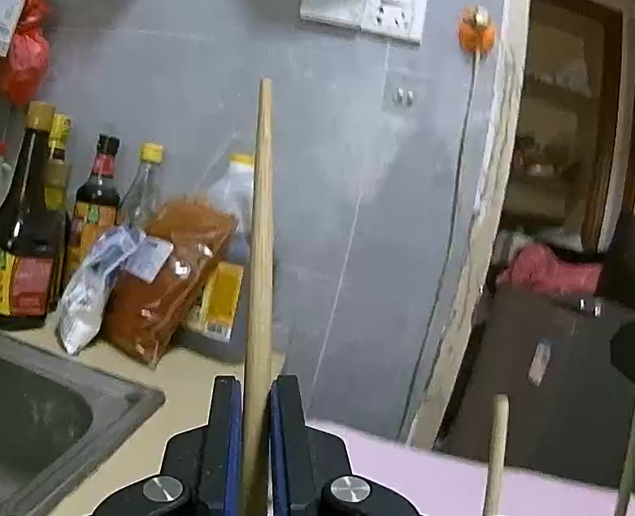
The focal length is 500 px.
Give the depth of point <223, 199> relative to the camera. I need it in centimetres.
Maybe 60.7 cm.
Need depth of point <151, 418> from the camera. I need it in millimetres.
Point <151, 418> sits about 412 mm away.
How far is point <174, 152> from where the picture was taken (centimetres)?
Depth: 68.0 cm.
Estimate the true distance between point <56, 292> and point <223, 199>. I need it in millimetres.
Straight line: 250 mm.
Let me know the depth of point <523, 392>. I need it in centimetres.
Somewhere near 117.4 cm.
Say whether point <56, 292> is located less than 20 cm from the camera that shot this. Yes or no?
No
